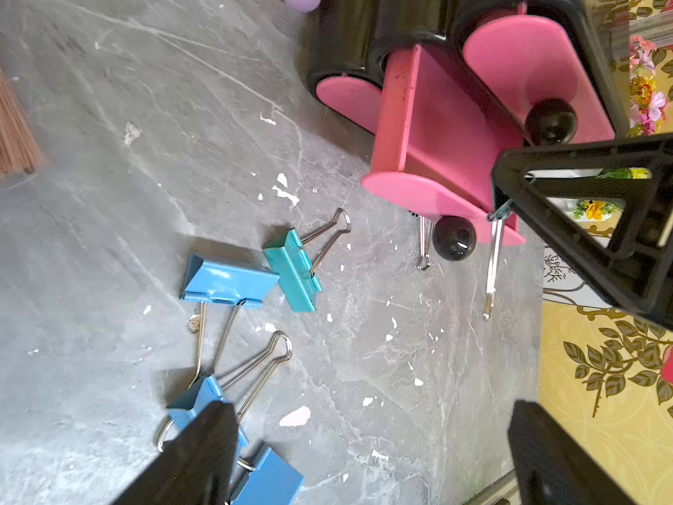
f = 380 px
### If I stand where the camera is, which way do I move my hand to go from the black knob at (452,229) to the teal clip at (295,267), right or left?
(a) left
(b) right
a

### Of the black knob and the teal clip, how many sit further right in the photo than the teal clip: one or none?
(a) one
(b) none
a

